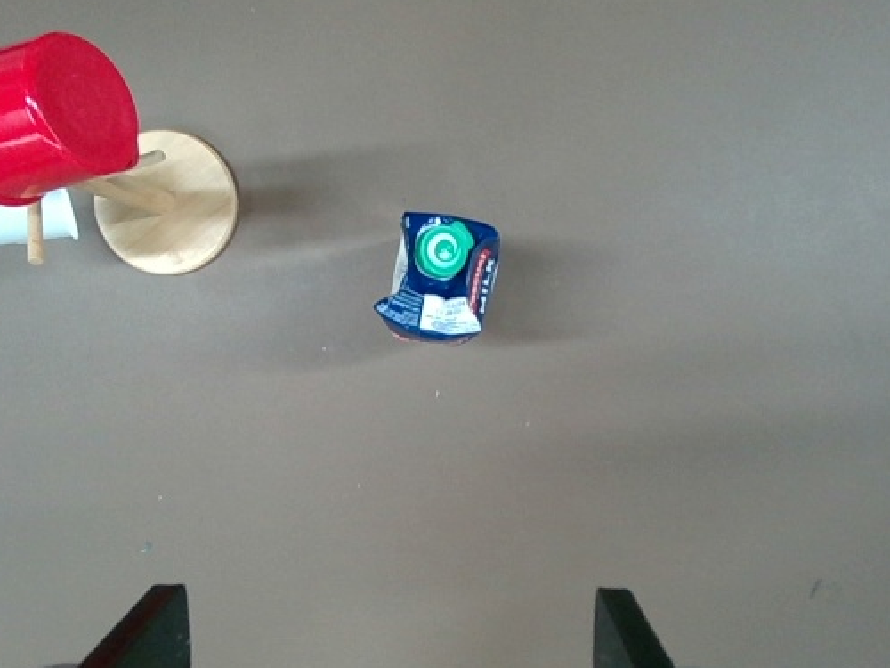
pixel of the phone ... Not in this picture
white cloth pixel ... Can't see any white cloth
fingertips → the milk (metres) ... 0.279
